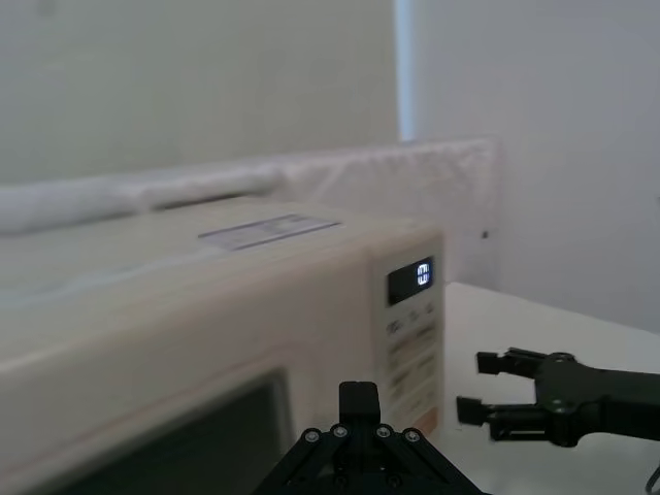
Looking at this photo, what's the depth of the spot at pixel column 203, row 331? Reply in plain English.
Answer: 18.7 cm, roughly.
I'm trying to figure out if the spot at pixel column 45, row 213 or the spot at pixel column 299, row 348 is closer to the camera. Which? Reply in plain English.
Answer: The spot at pixel column 299, row 348 is the nearer one.
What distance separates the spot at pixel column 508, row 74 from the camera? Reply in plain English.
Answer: Close to 81.1 cm.
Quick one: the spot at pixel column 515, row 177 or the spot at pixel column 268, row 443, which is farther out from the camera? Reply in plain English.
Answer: It would be the spot at pixel column 515, row 177.
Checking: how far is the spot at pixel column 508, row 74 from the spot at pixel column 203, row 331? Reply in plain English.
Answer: approx 84.0 cm
